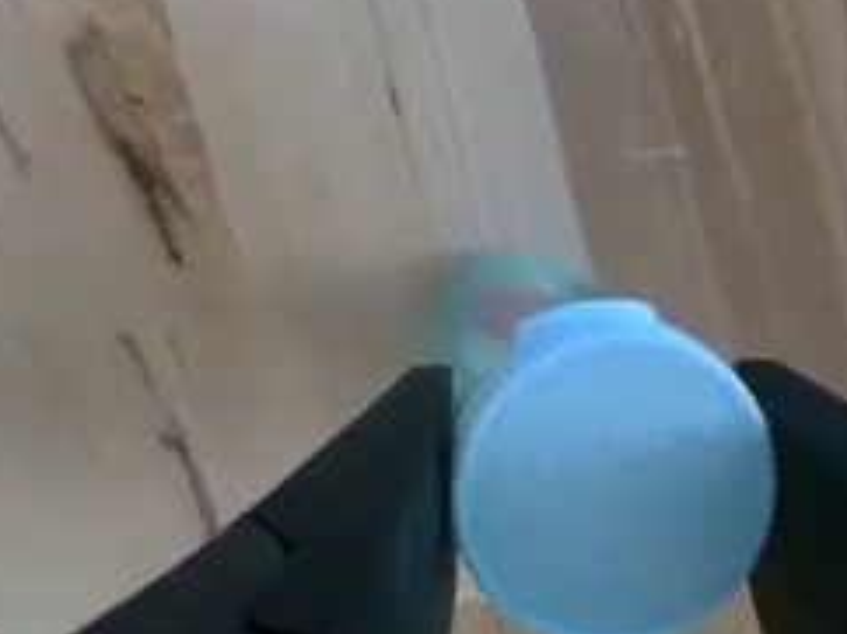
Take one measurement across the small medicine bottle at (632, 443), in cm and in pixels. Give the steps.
True size ≈ 2.5 cm
Edge pixels: (457, 465), (769, 426)
Apparent size = sqrt((769 - 457)^2 + (465 - 426)^2) = 314 px
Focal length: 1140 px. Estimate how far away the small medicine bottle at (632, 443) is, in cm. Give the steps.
Depth = focal length * true size / apparent size = 1140 * 2.5 / 314 = 9.1 cm
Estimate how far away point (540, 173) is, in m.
0.149
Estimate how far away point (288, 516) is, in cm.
7.4
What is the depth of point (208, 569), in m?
0.066
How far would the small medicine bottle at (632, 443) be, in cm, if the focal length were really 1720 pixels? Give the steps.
Depth = focal length * true size / apparent size = 1720 * 2.5 / 314 = 13.7 cm
